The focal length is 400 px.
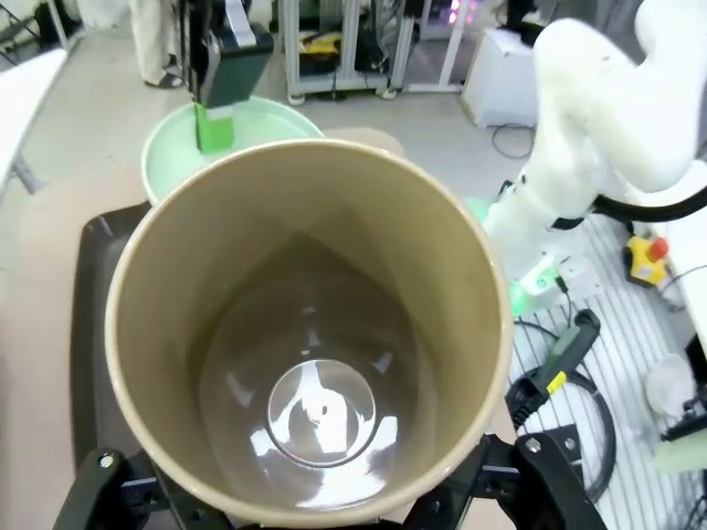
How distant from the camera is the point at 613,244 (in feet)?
2.304

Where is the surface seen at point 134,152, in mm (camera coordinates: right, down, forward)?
(-1014, -576, 1681)

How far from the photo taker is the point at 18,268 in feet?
1.376

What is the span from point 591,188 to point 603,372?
0.321 metres

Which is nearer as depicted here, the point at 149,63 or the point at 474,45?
the point at 149,63

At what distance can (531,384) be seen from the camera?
0.506 metres

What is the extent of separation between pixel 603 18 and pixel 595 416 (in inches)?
131.27

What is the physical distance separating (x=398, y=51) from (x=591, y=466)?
1925 mm

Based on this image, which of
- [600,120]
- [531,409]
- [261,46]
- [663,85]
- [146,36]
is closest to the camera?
[261,46]

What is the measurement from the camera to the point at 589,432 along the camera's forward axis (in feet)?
1.673

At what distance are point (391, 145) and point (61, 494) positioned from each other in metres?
0.620

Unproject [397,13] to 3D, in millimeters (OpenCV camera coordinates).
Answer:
(253, -1275, 1676)

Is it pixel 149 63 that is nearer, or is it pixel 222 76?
pixel 222 76

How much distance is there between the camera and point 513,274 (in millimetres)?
612

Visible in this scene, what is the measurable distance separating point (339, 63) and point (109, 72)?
1.529 metres

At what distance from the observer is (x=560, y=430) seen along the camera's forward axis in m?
0.496

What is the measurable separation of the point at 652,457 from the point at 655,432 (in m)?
0.047

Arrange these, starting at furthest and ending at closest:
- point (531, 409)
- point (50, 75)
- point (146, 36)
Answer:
point (146, 36)
point (50, 75)
point (531, 409)

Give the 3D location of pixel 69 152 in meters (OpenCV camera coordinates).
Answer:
(-1.446, -0.629, 1.681)

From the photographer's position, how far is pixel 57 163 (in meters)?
1.645

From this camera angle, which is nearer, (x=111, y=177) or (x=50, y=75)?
(x=111, y=177)

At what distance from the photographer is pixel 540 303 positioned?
0.610 meters

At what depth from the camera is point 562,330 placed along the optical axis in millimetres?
599
